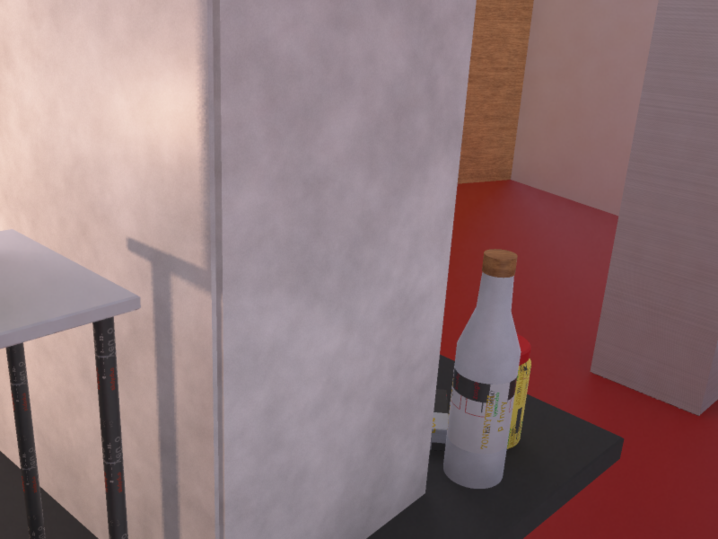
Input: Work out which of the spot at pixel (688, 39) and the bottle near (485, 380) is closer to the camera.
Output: In the comparison between the spot at pixel (688, 39) and the bottle near (485, 380), the closer to the camera is the bottle near (485, 380).
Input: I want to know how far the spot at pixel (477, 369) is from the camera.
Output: From the viewpoint of this photo, the spot at pixel (477, 369) is 662 millimeters away.
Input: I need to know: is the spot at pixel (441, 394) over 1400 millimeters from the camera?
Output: nope
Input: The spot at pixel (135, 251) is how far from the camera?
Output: Relative to the camera, the spot at pixel (135, 251) sits at a depth of 468 millimeters.
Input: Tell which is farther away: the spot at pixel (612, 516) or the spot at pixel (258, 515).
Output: Between the spot at pixel (612, 516) and the spot at pixel (258, 515), the object deeper in the scene is the spot at pixel (612, 516).
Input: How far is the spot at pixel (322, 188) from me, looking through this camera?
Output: Relative to the camera, the spot at pixel (322, 188) sits at a depth of 466 millimeters.
